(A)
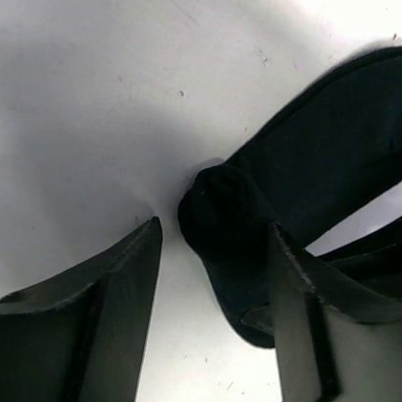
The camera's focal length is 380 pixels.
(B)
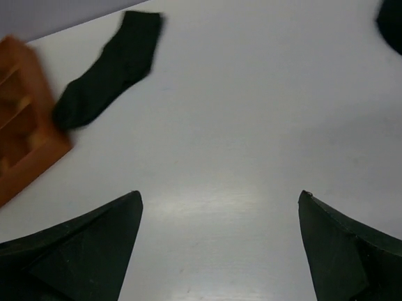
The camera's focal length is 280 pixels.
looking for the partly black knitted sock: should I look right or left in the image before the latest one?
right

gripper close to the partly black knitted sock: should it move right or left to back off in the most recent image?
right

